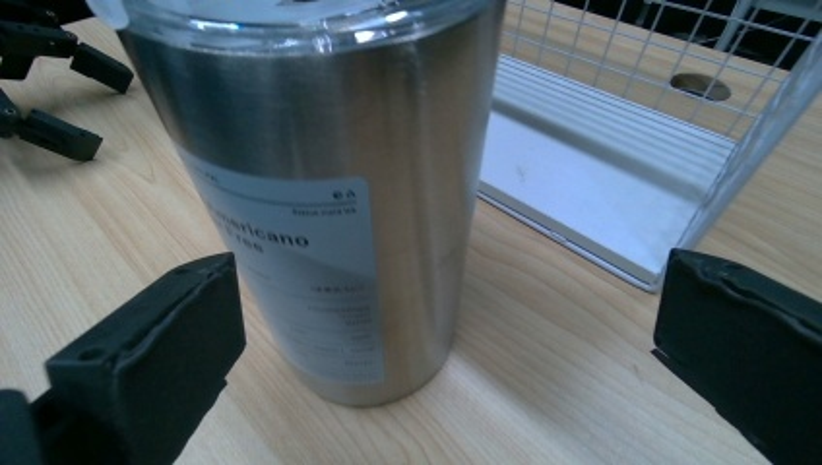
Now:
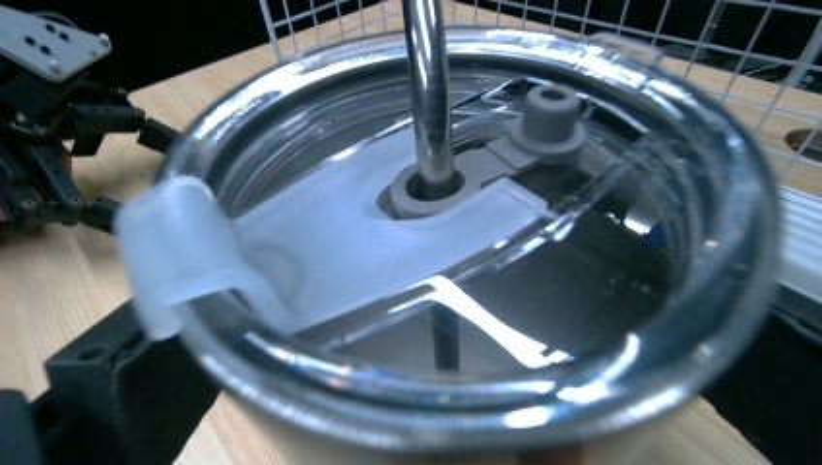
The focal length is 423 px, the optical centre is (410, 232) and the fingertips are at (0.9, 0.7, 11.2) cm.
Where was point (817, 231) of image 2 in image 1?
[669, 141]
